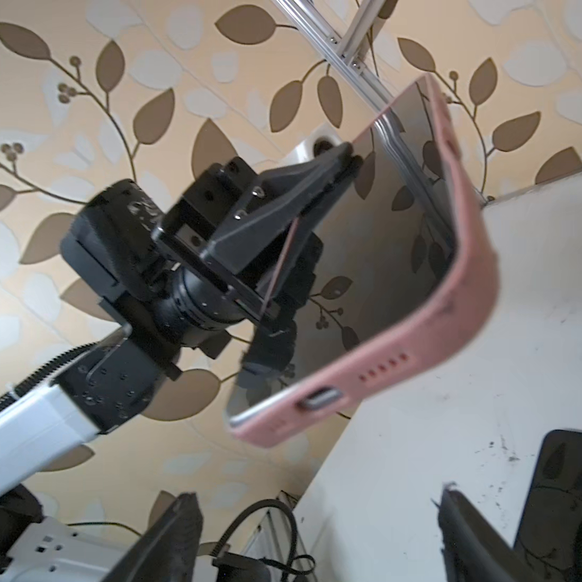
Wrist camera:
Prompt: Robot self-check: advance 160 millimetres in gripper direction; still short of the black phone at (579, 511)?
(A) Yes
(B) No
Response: B

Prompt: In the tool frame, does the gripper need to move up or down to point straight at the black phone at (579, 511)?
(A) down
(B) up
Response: A

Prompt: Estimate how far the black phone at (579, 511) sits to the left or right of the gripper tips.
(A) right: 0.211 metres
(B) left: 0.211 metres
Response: A

